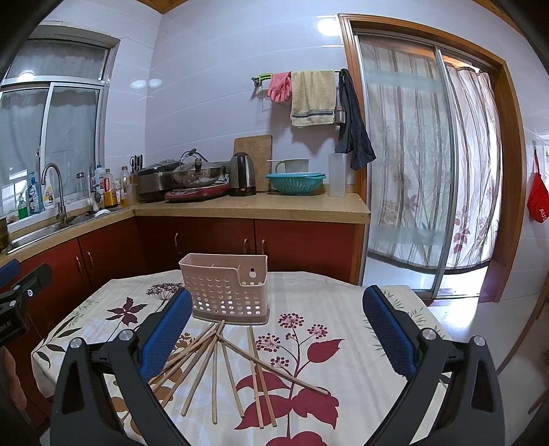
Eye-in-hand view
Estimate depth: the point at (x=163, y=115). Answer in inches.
About 54.5 inches
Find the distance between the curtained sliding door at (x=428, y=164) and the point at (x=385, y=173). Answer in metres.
About 0.344 metres
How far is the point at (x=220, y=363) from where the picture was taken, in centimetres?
About 32.6 centimetres
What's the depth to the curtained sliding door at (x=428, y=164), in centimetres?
About 112.3 centimetres
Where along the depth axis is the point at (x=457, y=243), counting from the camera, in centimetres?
About 113.8 centimetres
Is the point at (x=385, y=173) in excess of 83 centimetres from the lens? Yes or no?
Yes
